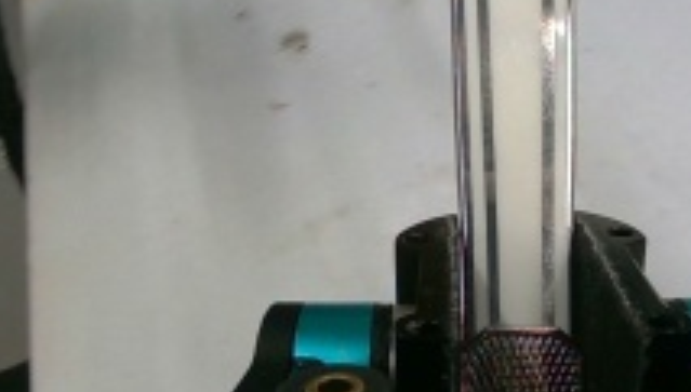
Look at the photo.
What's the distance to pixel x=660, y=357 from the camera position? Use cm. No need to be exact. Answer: 7 centimetres.
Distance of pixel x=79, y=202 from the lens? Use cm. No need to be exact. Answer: 40 centimetres.
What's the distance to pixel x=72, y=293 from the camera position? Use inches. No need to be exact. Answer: 14 inches.
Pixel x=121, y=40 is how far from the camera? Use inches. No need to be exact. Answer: 19 inches.
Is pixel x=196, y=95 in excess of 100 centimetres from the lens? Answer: Nope.
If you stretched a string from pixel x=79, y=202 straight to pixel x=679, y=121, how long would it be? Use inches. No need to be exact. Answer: 12 inches.
